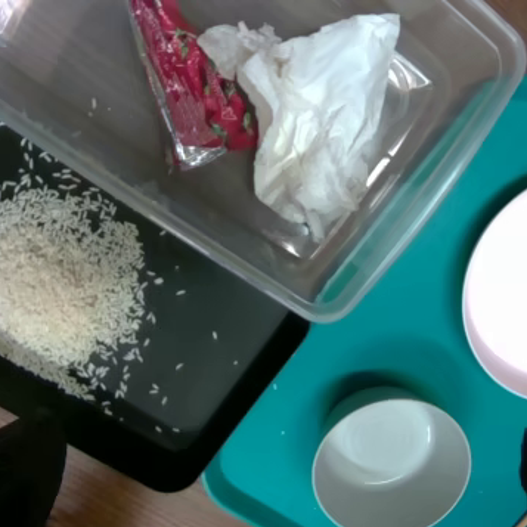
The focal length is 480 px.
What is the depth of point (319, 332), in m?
0.380
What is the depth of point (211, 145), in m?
0.311
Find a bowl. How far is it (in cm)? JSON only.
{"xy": [393, 452], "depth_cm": 40.6}
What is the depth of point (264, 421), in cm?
39.4
